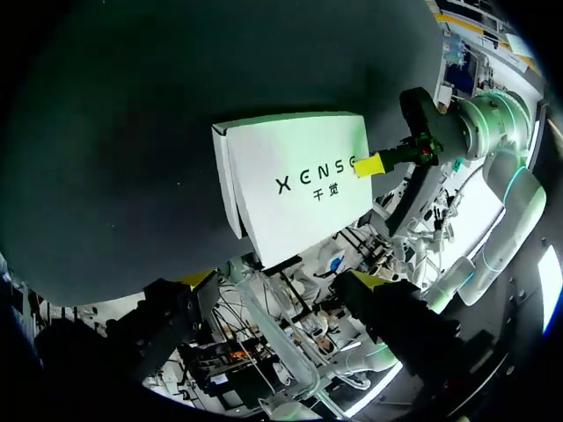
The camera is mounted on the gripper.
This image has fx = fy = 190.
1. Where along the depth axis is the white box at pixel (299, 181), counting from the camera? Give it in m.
0.187 m.
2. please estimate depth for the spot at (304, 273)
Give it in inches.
110.2 in.
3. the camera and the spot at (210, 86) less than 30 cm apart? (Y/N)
Y.
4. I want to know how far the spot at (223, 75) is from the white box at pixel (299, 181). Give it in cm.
13.4 cm.
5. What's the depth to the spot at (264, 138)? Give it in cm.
16.0 cm.
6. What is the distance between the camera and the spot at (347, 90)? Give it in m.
0.229 m.
